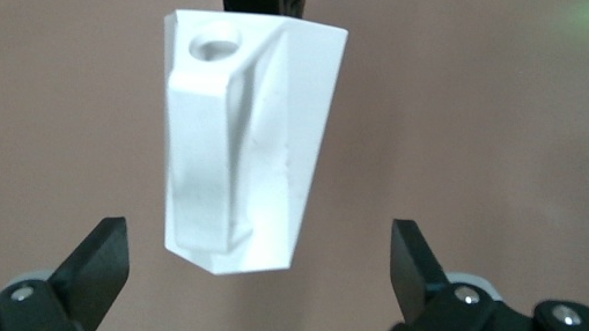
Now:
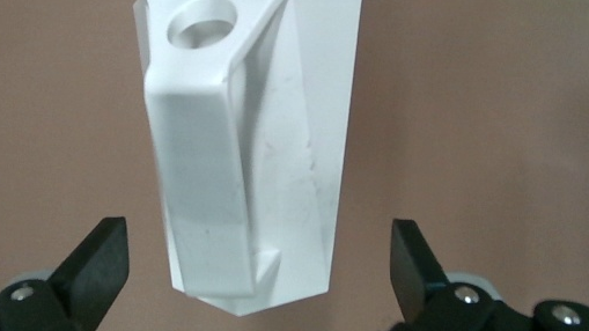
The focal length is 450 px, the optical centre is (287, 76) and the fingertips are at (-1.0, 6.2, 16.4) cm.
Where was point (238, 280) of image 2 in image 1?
[217, 238]
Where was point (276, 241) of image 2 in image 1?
[251, 217]
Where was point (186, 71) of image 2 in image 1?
[199, 76]
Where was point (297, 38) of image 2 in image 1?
[287, 63]
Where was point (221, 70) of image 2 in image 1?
[225, 79]
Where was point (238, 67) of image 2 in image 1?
[238, 79]
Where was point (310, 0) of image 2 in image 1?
[302, 34]
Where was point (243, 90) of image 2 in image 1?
[240, 96]
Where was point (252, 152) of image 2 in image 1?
[241, 144]
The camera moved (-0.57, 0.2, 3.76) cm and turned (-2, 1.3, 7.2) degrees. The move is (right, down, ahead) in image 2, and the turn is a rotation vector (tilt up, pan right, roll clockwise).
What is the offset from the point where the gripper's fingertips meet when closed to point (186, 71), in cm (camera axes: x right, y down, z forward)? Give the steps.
Match in image 1: (199, 76)
Lens distortion: small
Corrected for the turn = (199, 76) rotated by (2, -1.3, -7.2) degrees = (188, 72)
Shift in x = 188 - 186 = 2 px, too small to triangulate
Depth by eye ≈ 15.2 cm
Right of the camera = (x - centre x) * depth / focal length = (186 - 287) * 15.2 / 450 = -3.4 cm
Down from the camera = (y - centre y) * depth / focal length = (71 - 76) * 15.2 / 450 = -0.2 cm
Offset = (right, down, depth) - fingertips = (-3.4, -0.2, 15.2) - (-1.0, 6.2, 16.4) = (-2.4, -6.4, -1.2) cm
If I closed now, would that point be between the fingertips? no
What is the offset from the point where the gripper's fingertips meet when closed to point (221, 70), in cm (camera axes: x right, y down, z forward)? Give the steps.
Match in image 1: (225, 79)
Lens distortion: small
Corrected for the turn = (225, 79) rotated by (2, -1.3, -7.2) degrees = (214, 72)
Shift in x = 214 - 221 = -7 px, too small to triangulate
Depth by eye ≈ 15.1 cm
Right of the camera = (x - centre x) * depth / focal length = (221 - 287) * 15.1 / 450 = -2.2 cm
Down from the camera = (y - centre y) * depth / focal length = (70 - 76) * 15.1 / 450 = -0.2 cm
Offset = (right, down, depth) - fingertips = (-2.2, -0.2, 15.1) - (-1.0, 6.2, 16.4) = (-1.2, -6.4, -1.3) cm
If I closed now, would that point be between the fingertips? no
